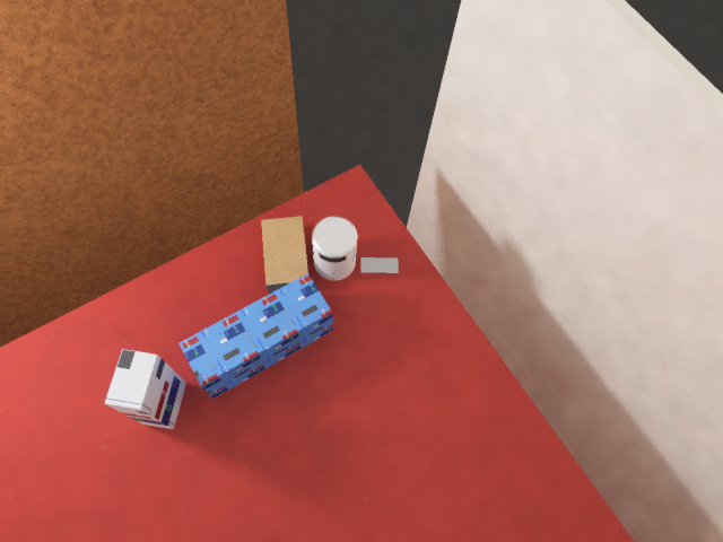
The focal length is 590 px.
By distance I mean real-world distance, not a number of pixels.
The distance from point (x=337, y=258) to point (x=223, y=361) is 24cm.
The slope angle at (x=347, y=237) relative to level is 1 degree.
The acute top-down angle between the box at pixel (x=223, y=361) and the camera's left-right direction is 32 degrees.
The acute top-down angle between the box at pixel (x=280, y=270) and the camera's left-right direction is 82 degrees.
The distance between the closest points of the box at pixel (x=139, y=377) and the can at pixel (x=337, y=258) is 29cm.
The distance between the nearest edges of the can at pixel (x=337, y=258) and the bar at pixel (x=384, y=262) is 1cm.
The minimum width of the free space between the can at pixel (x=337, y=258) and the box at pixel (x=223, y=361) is 4cm.
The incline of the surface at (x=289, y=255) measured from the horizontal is 0 degrees.
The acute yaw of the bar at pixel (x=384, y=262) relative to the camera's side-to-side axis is 0 degrees.
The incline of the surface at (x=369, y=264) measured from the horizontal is 0 degrees.
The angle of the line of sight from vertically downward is 23 degrees.
